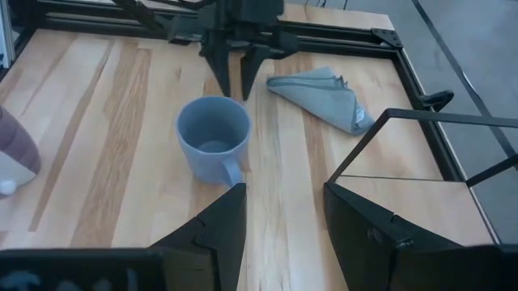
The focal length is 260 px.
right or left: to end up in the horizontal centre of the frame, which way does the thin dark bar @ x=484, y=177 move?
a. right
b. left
b
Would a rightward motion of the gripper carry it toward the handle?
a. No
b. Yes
a
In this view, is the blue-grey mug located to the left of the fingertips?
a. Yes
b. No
a
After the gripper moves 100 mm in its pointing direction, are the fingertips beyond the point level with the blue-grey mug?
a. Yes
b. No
b
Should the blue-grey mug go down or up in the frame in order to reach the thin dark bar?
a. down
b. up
a
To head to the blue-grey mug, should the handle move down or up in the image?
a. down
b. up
b
